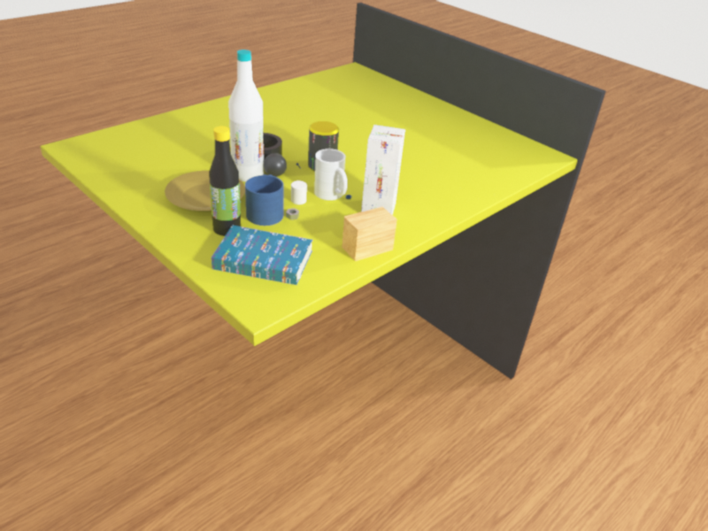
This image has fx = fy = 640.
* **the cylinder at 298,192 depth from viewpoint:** 1.46 metres.
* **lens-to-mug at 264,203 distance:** 1.37 metres.
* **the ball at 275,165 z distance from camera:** 1.54 metres.
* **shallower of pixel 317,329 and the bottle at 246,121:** The bottle at 246,121.
